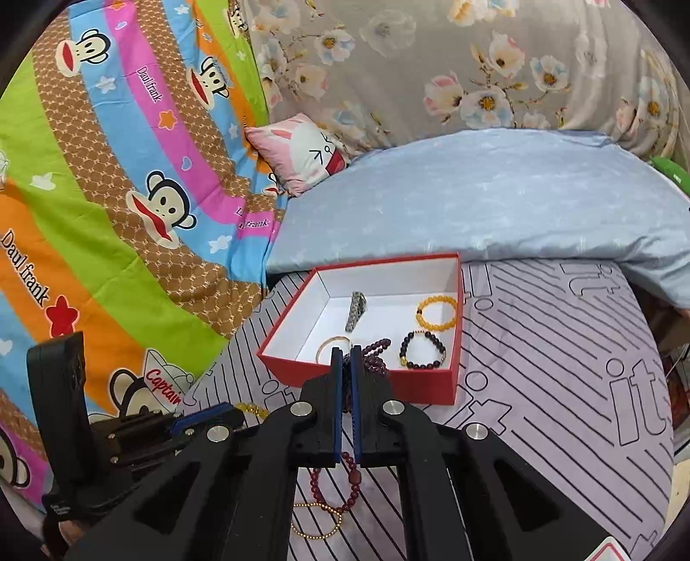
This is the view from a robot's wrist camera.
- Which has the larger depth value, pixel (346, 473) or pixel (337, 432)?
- Pixel (346, 473)
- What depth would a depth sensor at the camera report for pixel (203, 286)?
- Approx. 521 mm
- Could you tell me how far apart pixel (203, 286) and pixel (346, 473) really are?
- Approx. 471 mm
